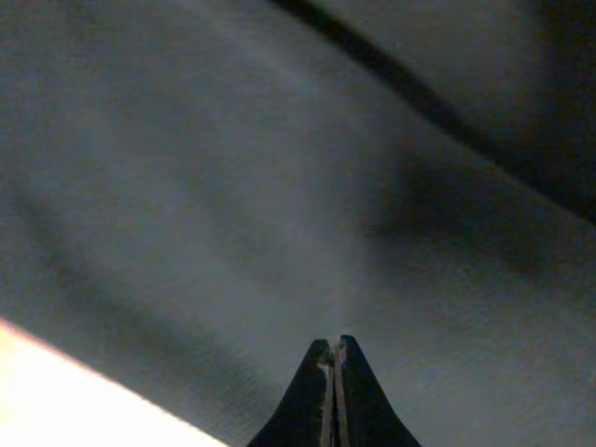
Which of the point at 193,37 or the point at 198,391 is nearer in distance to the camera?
the point at 193,37

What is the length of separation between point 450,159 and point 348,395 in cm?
8.5

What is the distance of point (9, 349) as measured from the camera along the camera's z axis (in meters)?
0.16

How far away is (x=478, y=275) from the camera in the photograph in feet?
0.42

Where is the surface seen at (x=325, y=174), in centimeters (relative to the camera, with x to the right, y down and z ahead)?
(0.9, -1.6, 13.1)

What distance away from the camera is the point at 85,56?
137 mm

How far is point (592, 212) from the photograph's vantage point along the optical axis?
0.12 m

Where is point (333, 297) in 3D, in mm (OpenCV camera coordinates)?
(12, 25, 137)

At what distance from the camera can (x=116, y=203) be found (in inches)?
5.67

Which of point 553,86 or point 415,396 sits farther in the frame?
point 415,396

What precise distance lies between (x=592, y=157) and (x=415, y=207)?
0.185 ft

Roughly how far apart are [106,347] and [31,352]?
0.103 feet

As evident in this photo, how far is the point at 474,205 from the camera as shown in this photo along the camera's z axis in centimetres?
12.5

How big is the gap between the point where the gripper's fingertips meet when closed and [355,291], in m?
0.04

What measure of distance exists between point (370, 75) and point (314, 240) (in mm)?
56

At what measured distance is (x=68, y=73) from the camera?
5.46 inches

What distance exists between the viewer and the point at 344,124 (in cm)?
12.8

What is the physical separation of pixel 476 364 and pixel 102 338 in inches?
5.28

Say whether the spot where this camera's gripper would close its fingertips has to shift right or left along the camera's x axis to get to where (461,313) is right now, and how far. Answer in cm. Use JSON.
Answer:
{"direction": "right", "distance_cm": 4.7}

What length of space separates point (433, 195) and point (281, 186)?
0.05 m

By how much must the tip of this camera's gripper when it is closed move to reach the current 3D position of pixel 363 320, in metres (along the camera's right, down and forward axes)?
(0.014, -0.001, 0.042)

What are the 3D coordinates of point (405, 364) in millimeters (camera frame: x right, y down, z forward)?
(37, 49, 137)

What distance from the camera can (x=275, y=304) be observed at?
14.1cm

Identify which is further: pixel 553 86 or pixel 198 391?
pixel 198 391

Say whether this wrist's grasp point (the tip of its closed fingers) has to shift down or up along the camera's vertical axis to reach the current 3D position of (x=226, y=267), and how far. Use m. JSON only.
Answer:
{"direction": "up", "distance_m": 0.019}
